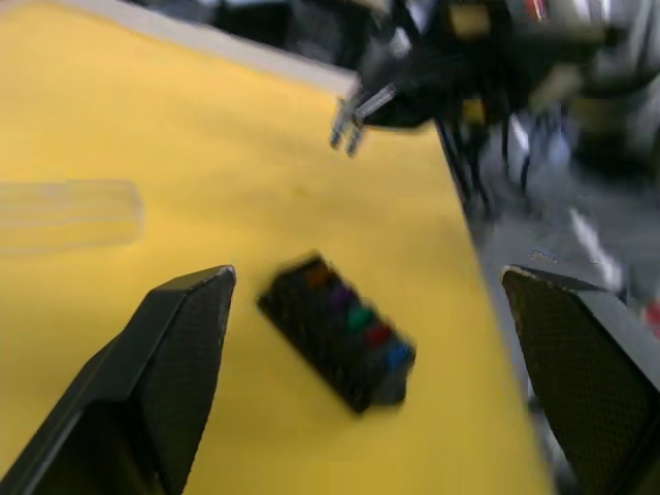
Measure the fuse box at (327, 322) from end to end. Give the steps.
Real size ~ 10.6 cm
Opposite edges: (278, 273), (403, 398)
Size in pixels = sqrt((403 - 278)**2 + (398 - 273)**2) = 177 px
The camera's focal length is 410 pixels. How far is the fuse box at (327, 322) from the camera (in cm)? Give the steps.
Depth = focal length * real size / size in pixels = 410 * 10.6 / 177 = 24.6 cm
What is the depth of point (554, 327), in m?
0.079
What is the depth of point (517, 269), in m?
0.097
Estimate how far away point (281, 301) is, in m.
0.244
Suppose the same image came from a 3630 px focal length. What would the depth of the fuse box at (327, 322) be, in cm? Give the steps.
Depth = focal length * real size / size in pixels = 3630 * 10.6 / 177 = 217.4 cm
